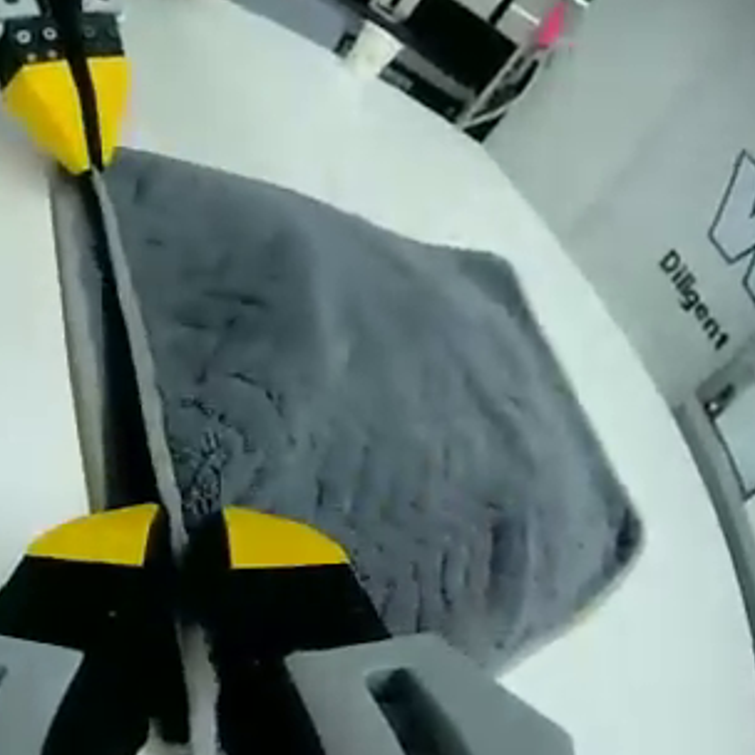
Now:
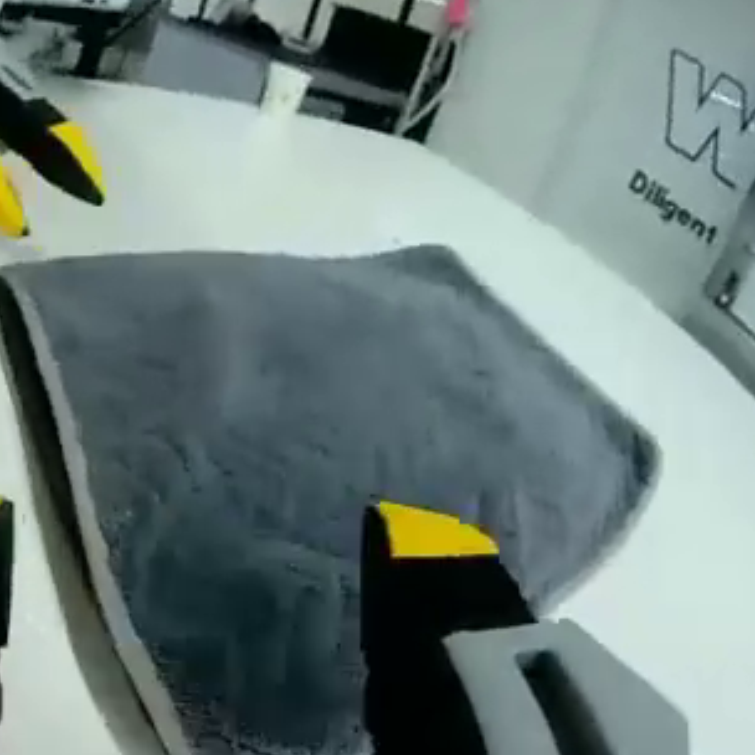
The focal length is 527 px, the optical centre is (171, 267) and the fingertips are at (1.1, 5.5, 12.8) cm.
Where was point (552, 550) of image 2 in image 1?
[543, 598]
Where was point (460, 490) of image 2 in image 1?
[483, 515]
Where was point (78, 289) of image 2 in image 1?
[163, 187]
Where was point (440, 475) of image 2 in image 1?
[469, 495]
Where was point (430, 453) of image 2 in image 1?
[465, 469]
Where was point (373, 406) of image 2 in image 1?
[424, 403]
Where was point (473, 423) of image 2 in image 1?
[503, 449]
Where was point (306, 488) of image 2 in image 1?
[358, 468]
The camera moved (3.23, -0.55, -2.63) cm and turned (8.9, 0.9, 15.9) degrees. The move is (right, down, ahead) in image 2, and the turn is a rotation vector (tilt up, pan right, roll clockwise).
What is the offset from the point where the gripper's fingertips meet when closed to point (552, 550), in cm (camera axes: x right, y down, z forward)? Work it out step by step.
Match in image 1: (543, 598)
Lens distortion: too large to triangulate
Depth: about 16.9 cm
Right of the camera: about 17.6 cm
Down from the camera: about 13.1 cm
From the fingertips = (right, down, depth) - fingertips = (17.6, 13.1, 16.9) - (1.1, 5.5, 12.8) = (16.5, 7.6, 4.1) cm
Is that point where the fingertips would close? no
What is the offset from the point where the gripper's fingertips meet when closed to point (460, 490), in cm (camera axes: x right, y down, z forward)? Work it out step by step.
Match in image 1: (483, 515)
Lens distortion: too large to triangulate
Depth: about 19.2 cm
Right of the camera: about 12.7 cm
Down from the camera: about 9.8 cm
From the fingertips = (right, down, depth) - fingertips = (12.7, 9.8, 19.2) - (1.1, 5.5, 12.8) = (11.6, 4.3, 6.4) cm
Is that point where the fingertips would close? no
